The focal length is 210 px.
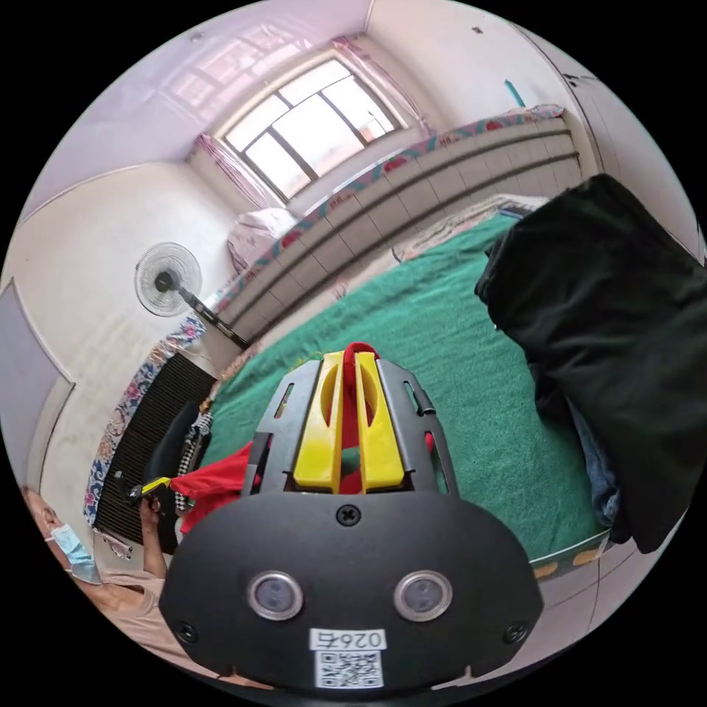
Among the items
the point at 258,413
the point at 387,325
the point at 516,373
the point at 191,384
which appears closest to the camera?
the point at 516,373

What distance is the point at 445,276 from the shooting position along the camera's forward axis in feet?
2.277

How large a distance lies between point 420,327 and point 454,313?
0.374ft

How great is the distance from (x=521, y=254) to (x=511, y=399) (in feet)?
0.929

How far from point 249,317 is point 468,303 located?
248.7cm

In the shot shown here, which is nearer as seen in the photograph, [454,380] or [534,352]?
[534,352]

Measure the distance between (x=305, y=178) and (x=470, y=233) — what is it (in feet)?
15.302

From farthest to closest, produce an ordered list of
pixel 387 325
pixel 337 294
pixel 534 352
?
1. pixel 337 294
2. pixel 387 325
3. pixel 534 352

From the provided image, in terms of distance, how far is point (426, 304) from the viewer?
2.203ft

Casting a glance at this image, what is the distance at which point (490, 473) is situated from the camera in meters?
0.291

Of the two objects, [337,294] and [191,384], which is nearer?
[337,294]

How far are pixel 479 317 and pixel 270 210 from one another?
14.663ft

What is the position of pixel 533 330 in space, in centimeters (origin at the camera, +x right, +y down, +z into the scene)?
(29.6, -4.8, 26.3)

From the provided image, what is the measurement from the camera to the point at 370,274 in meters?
1.114

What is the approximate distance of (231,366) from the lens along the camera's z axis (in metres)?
1.853

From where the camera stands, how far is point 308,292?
2.188 meters

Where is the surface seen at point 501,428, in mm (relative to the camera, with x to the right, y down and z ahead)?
(284, 133, 328)

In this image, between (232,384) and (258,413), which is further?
(232,384)

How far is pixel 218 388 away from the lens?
5.528 ft

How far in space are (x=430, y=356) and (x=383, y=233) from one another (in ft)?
5.653

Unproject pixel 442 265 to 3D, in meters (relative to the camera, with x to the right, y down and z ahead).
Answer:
(0.352, -0.373, 0.730)

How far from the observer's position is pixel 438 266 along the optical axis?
74.6 cm

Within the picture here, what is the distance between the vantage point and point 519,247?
0.278 metres
